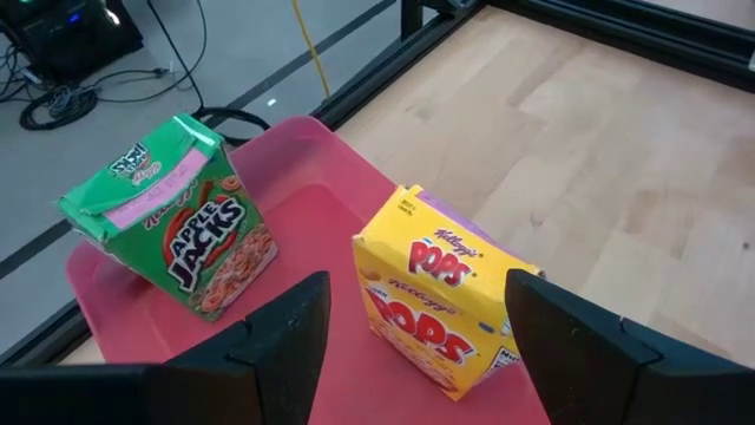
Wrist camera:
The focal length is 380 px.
> Identify the green packet and give its position relative to the camera as x, y, z in meters, using the axes x right, y up, z backward.
[-0.109, 0.003, -0.191]
